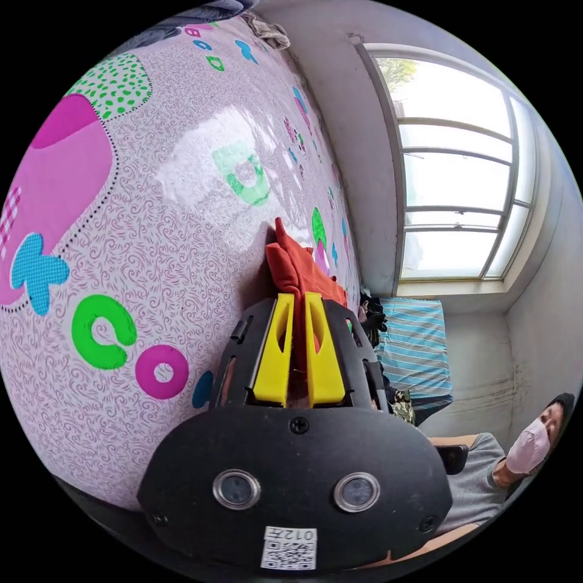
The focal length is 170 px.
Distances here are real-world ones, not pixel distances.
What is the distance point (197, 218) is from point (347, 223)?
3.735 ft

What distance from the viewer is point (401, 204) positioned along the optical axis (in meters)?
1.070

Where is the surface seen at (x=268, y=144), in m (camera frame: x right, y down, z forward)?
(-0.043, -0.243, 0.209)

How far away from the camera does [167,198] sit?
0.093 meters

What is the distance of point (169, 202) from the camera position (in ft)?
0.310

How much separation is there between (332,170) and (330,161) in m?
0.051

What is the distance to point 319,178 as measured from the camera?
495 mm

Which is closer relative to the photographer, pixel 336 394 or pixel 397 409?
pixel 336 394

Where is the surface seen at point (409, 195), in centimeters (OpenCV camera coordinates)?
(103.3, -90.2, 118.4)

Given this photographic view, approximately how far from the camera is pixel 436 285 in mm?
1773

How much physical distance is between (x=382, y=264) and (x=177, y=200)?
1.852 meters

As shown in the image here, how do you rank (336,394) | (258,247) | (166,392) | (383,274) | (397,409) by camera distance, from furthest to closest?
(383,274), (397,409), (258,247), (166,392), (336,394)

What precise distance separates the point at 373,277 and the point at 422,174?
1.188 metres

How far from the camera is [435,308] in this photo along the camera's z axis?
1616 mm

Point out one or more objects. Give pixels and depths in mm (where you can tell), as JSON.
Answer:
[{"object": "masked person", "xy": [516, 455]}, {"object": "red shirt", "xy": [297, 267]}, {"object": "bed sheet", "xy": [182, 200], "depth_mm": 104}, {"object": "window", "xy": [455, 170]}]

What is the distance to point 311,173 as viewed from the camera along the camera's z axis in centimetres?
41.1

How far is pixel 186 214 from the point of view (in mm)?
109

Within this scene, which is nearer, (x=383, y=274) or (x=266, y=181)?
(x=266, y=181)
